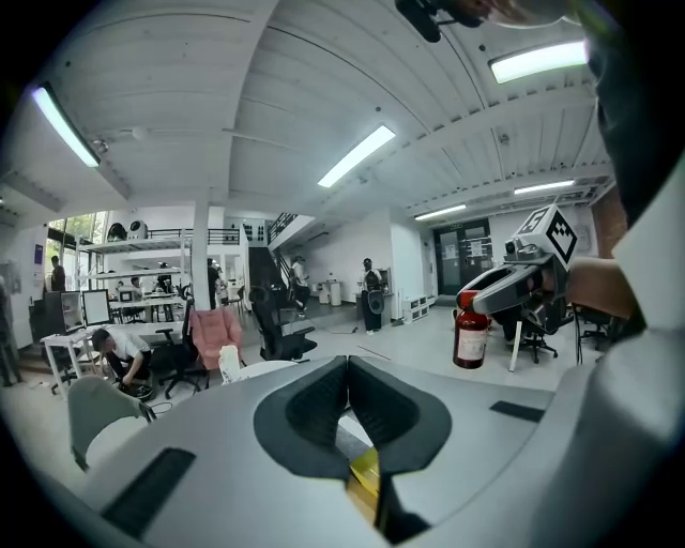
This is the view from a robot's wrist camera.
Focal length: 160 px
The depth of the spot at pixel (250,168) is 6.5 feet.
The direct distance between the spot at pixel (389,173) and the spot at pixel (368,322) works out to 9.3 feet.
The range from the camera to the spot at pixel (301,204) is 10.7 feet.
The spot at pixel (431,252) is at a depth of 16.3 feet.
